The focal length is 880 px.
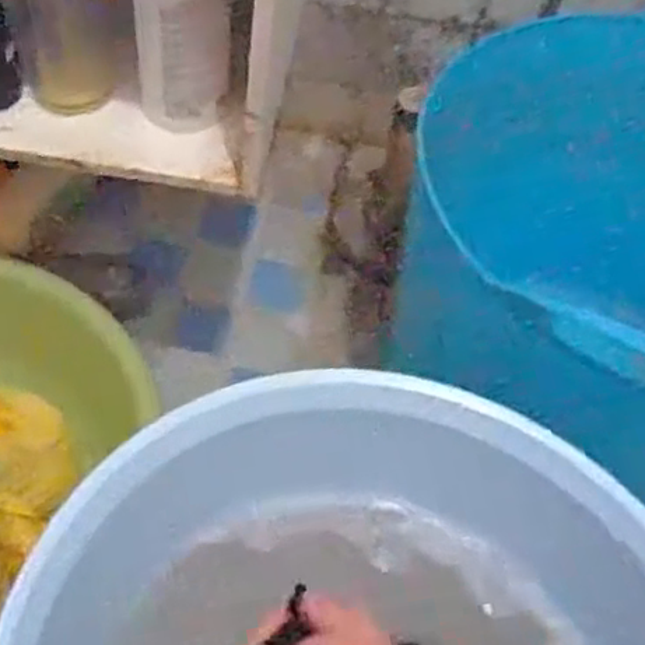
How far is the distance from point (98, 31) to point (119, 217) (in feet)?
1.207

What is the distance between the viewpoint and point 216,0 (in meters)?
0.567

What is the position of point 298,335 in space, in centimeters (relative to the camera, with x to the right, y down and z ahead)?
(-2.9, 1.2, 100.2)

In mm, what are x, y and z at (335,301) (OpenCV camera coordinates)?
(12, -27, 1035)

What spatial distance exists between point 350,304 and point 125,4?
21.09 inches

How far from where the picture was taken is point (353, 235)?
1.047 meters

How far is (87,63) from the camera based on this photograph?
611mm

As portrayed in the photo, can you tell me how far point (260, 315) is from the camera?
0.989 m

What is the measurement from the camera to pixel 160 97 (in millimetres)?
619

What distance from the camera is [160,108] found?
62.6 cm

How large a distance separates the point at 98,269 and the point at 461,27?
0.486m

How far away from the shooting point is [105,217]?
937 mm

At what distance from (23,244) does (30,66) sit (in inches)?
13.27

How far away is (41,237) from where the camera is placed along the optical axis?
0.918 m

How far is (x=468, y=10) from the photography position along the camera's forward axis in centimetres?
96.8

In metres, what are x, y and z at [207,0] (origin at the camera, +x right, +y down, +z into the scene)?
(-0.076, -0.216, 0.567)

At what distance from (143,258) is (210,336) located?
114mm
